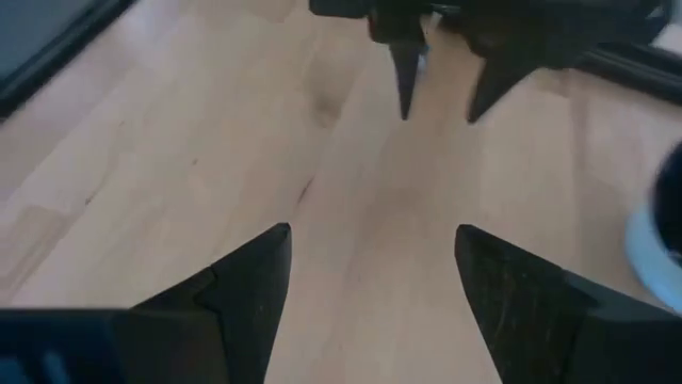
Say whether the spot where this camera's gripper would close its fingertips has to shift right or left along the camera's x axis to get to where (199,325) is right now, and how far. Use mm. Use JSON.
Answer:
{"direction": "left", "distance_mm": 33}

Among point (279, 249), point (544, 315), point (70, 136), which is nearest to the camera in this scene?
point (544, 315)

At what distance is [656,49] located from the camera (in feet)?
1.422

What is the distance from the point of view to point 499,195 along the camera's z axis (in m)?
0.314

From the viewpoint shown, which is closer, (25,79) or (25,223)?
(25,223)

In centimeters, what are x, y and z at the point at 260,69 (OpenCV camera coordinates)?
(-7.6, -11.7, 33.4)

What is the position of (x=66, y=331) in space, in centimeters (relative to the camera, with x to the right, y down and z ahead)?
(-2.7, 1.4, 3.4)

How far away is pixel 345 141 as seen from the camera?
31.1cm

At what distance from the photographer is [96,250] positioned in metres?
0.228

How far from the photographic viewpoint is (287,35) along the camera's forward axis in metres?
0.364

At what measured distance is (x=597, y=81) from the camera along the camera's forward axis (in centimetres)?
42.9

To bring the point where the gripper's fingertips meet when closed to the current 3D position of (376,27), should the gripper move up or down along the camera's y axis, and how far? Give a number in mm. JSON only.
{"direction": "up", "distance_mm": 104}

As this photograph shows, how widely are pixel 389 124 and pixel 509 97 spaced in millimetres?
157

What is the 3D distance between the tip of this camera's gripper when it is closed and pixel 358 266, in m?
0.153

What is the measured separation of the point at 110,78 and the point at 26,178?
10.7cm

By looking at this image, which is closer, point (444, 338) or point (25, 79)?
point (444, 338)

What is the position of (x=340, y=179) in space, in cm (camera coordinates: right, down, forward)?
(0.1, -0.9, 29.1)

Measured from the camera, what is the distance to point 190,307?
6.0cm

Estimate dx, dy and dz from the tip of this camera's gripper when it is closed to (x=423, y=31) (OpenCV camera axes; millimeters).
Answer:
(35, -105, 77)

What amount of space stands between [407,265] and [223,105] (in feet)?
0.680

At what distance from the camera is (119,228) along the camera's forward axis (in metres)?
0.238

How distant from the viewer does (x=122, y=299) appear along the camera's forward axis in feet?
0.712

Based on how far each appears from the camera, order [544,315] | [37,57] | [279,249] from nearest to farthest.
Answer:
[544,315], [279,249], [37,57]

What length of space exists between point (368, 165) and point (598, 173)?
245mm

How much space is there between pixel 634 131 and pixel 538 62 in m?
0.292

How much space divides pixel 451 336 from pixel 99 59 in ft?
1.220
